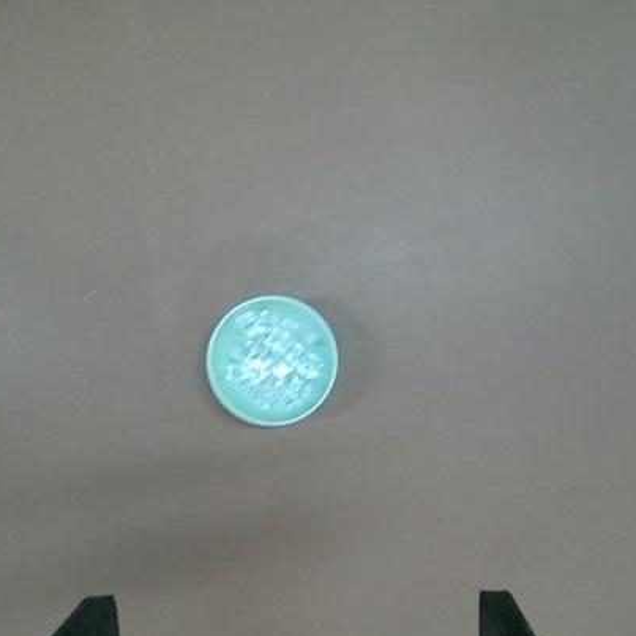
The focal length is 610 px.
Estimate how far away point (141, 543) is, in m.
0.698
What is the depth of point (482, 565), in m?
0.716
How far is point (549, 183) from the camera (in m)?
0.682
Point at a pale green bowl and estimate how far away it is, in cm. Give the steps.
Location: (270, 354)
Endpoints: (272, 295), (272, 425)
Span in the image = 425 - 295 = 130 px
Real span ~ 13.7 cm
Depth = focal length * real span / span in the image = 610 * 13.7 / 130 = 64.3 cm
